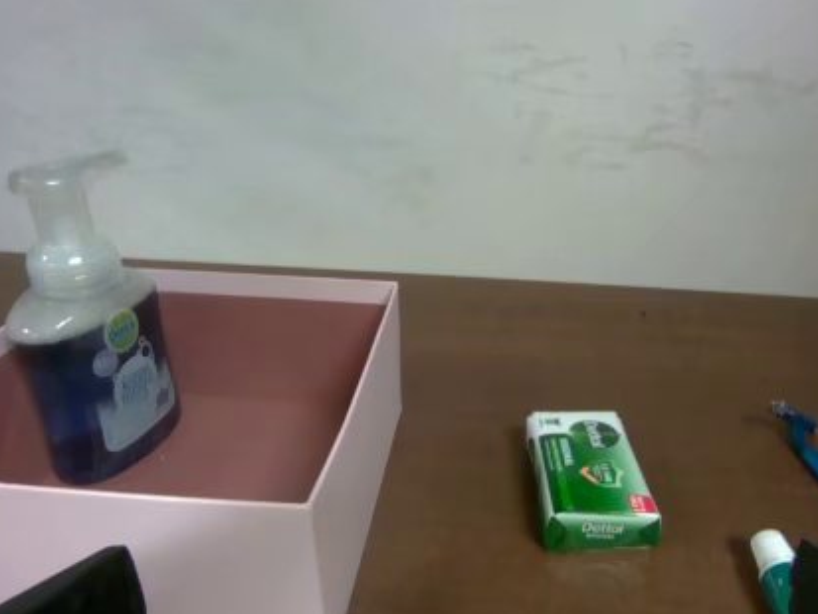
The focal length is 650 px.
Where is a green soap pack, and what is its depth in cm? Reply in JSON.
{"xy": [599, 508], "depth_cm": 31.3}
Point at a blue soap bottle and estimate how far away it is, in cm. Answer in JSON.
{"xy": [84, 319], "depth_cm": 31.8}
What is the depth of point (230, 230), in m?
0.635
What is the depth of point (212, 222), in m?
0.633
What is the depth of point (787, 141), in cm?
54.4
